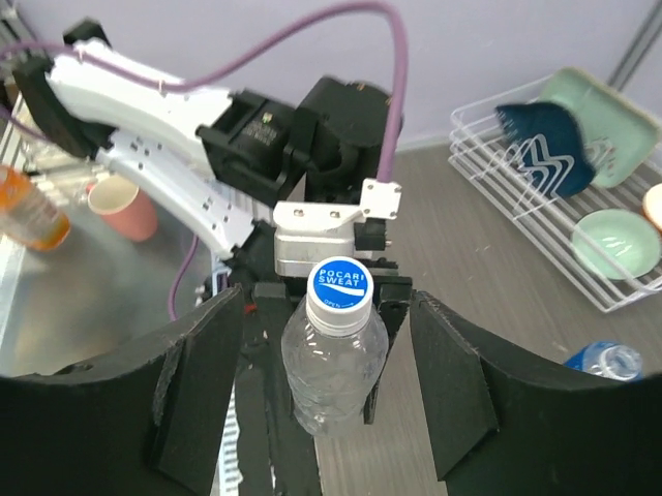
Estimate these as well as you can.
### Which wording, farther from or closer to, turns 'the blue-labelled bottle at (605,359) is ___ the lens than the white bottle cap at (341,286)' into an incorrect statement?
closer to

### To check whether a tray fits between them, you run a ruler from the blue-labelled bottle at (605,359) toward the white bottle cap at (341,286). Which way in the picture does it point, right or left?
left

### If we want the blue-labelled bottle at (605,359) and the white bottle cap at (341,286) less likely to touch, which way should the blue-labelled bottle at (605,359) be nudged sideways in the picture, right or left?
right

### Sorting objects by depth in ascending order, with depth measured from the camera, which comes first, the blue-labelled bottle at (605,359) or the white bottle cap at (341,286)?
the white bottle cap

